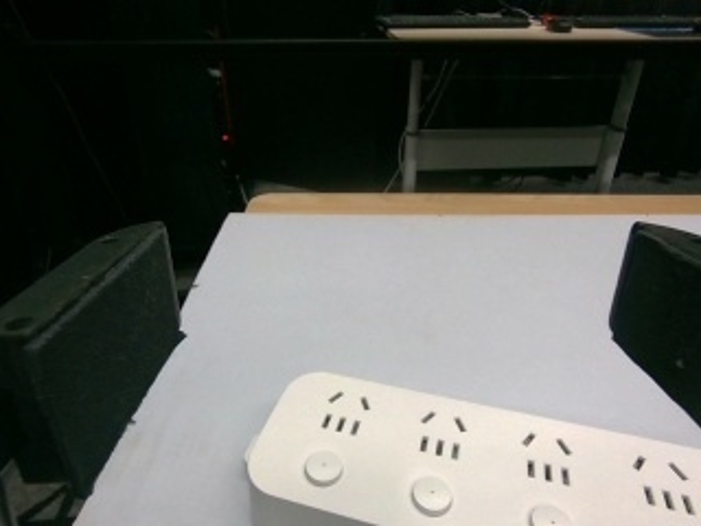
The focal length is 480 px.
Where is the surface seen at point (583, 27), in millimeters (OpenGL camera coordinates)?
(692, 698, -1387)

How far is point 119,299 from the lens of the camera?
7.5cm

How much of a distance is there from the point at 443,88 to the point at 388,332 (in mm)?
1914

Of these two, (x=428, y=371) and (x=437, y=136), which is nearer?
(x=428, y=371)

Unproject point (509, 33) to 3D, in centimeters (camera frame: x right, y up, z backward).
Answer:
(43.8, 63.1, -129.6)

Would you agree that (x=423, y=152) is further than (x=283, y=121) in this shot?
No

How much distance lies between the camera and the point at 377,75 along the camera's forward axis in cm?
193.6

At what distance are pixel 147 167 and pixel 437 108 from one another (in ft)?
4.08

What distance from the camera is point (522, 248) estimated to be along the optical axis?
1.386 ft

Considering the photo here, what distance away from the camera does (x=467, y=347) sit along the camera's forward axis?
305mm

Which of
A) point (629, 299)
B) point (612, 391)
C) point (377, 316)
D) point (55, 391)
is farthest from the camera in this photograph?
point (377, 316)

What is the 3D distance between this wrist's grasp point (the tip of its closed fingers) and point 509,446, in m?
0.12

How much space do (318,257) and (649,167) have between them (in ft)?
7.67

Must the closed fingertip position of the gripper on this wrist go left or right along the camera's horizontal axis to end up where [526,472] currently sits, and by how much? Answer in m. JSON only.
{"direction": "right", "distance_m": 0.057}

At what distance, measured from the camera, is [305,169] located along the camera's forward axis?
213.0cm

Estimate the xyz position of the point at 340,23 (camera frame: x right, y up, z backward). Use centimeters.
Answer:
(-3.7, 92.2, -182.2)

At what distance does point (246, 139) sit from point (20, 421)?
83.39 inches

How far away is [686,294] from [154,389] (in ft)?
0.87

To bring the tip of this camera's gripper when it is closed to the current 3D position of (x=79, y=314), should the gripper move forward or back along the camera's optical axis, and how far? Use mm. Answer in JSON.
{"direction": "back", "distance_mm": 46}

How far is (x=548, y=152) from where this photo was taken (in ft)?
5.87

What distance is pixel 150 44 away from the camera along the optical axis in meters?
1.02

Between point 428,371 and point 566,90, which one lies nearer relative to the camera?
point 428,371

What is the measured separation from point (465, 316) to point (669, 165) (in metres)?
2.37

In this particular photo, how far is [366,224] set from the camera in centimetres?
46.6

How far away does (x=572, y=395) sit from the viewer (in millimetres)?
268

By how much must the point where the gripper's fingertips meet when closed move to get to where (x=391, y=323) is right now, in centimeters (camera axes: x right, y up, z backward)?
(1.6, -3.9, -21.6)

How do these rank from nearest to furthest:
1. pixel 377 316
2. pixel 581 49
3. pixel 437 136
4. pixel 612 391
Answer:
pixel 612 391
pixel 377 316
pixel 581 49
pixel 437 136
